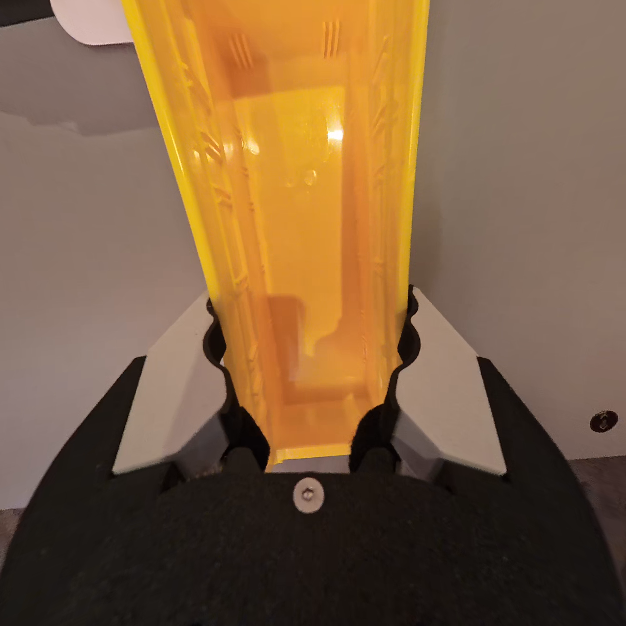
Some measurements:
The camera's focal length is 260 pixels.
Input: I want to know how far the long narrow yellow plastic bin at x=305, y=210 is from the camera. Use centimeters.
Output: The depth is 20.6 centimeters.
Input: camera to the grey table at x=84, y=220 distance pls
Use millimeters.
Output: Maybe 290 millimeters.
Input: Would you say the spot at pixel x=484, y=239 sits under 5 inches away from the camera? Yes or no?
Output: No.
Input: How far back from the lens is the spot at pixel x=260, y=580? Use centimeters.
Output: It's 4.0 centimeters away.
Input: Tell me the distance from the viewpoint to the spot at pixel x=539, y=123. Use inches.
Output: Somewhere near 10.1 inches.
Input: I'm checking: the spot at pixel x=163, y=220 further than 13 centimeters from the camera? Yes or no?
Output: Yes.
